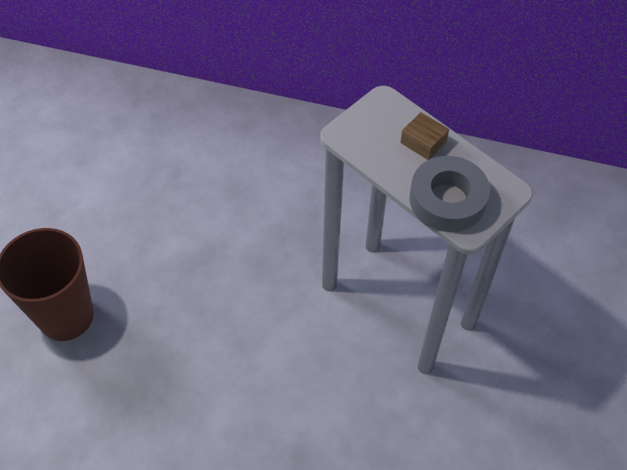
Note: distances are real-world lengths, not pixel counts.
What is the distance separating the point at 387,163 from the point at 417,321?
0.26 m

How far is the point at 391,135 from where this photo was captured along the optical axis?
0.74 meters

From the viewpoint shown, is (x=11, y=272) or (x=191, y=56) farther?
(x=191, y=56)

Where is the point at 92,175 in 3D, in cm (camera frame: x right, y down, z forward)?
(-26.8, -7.3, 103.5)

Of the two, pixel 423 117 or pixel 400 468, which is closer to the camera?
pixel 423 117

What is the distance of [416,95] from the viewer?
103.7 centimetres

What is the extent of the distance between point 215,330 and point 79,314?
143 millimetres

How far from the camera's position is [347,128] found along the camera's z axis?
74.7cm

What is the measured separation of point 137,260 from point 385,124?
1.198 feet

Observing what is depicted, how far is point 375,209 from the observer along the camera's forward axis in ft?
2.97

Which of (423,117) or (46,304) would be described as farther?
(46,304)

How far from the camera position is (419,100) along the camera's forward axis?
1043mm

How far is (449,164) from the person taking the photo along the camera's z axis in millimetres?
702

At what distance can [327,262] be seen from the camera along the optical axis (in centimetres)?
89.9

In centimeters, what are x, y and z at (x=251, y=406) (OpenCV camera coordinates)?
(-6.3, 17.6, 87.6)

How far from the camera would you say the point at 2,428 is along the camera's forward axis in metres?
0.86

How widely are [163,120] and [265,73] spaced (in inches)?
5.59

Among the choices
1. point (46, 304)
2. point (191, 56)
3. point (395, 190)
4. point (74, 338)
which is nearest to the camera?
point (395, 190)

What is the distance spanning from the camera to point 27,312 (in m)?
0.85

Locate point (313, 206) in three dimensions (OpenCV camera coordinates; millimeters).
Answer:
(0, -34, 1012)

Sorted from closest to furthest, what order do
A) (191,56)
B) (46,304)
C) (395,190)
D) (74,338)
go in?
1. (395,190)
2. (46,304)
3. (74,338)
4. (191,56)

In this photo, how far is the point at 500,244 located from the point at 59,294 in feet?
1.37

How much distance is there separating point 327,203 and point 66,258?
0.29 metres
